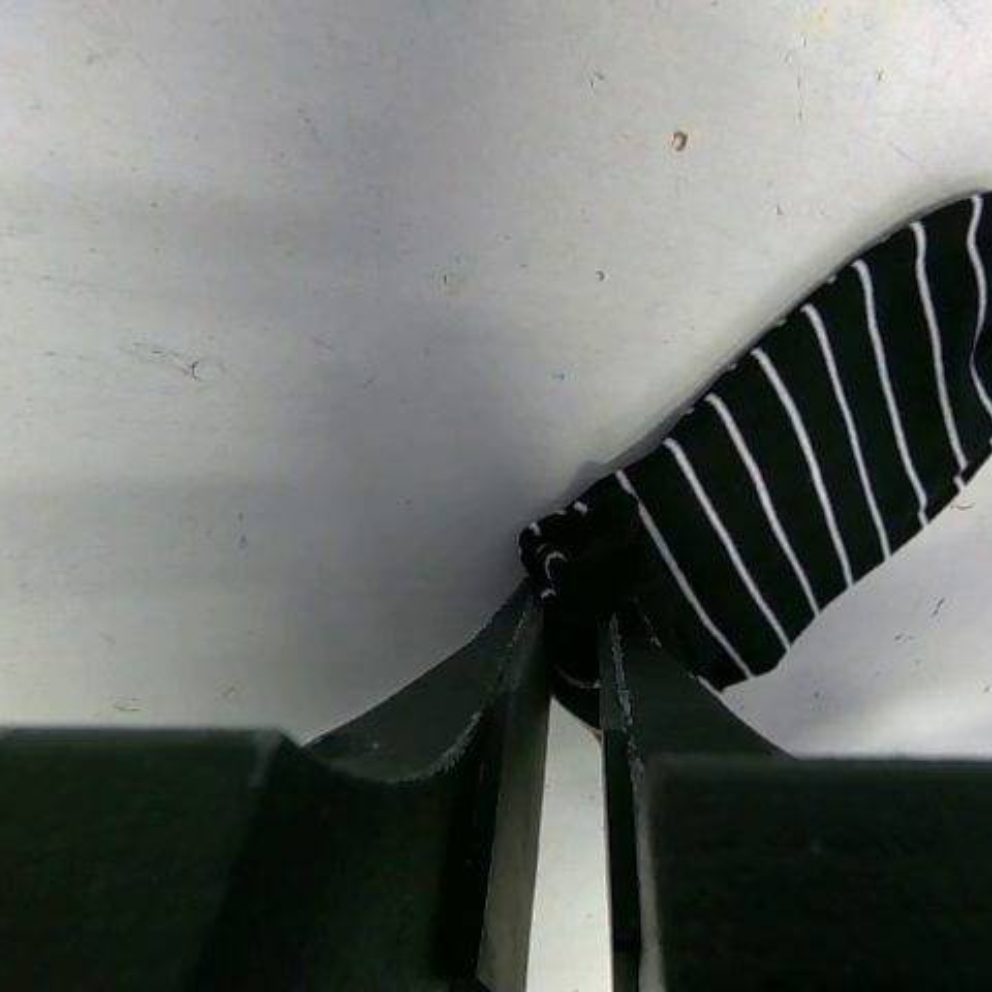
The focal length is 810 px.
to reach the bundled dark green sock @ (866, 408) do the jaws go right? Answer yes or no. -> yes
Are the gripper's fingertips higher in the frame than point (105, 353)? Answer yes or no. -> no
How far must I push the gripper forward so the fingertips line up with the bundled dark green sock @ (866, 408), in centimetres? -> about 4.0 centimetres
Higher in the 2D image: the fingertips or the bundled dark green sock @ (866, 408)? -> the bundled dark green sock @ (866, 408)
